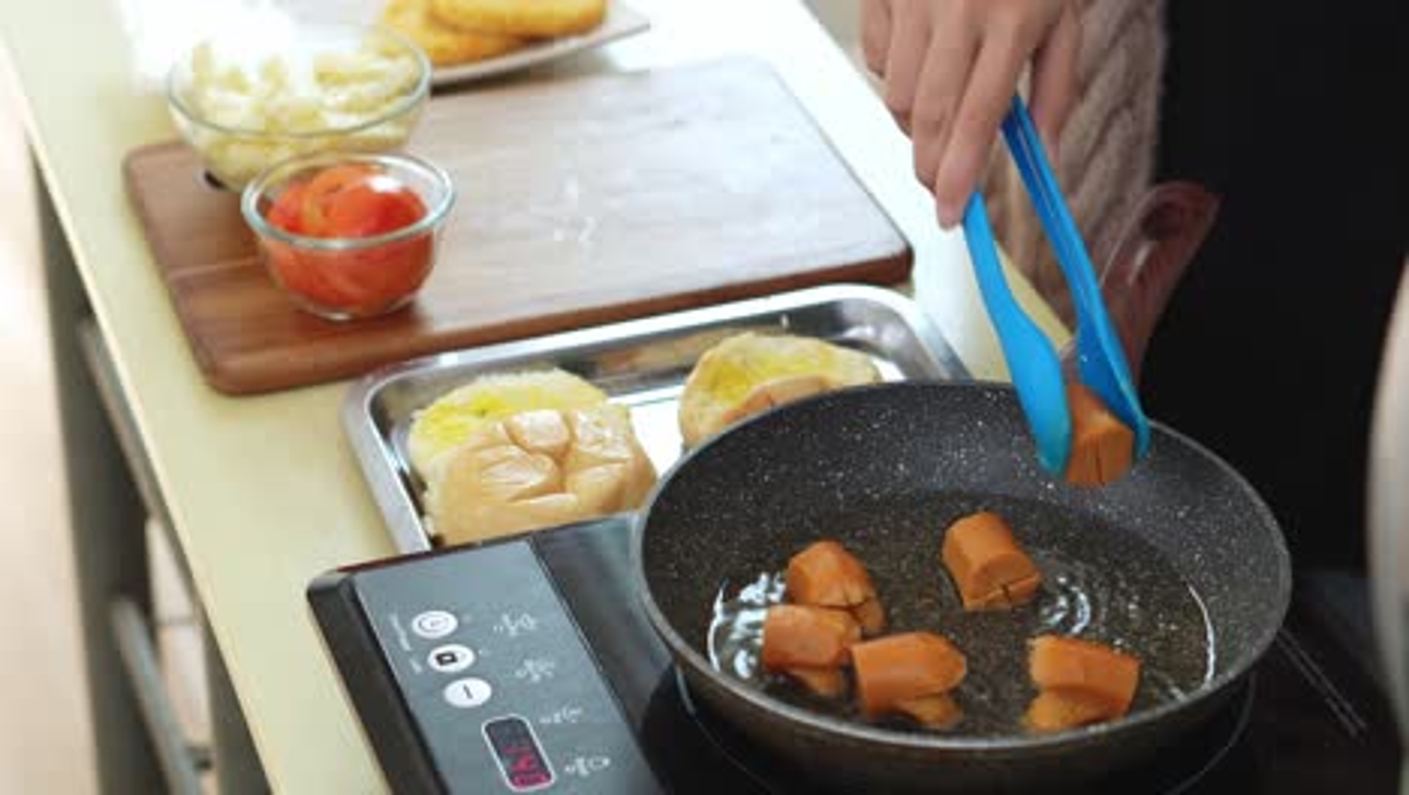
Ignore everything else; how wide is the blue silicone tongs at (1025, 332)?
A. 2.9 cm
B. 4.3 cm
B.
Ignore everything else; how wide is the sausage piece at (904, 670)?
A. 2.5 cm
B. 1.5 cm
A.
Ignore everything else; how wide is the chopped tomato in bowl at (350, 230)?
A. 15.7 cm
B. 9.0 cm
B.
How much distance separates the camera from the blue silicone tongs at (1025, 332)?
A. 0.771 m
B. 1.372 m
B.
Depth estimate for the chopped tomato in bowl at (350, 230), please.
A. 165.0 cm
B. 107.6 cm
A.
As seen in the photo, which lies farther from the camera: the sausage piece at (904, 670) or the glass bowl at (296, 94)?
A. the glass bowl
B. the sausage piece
A.
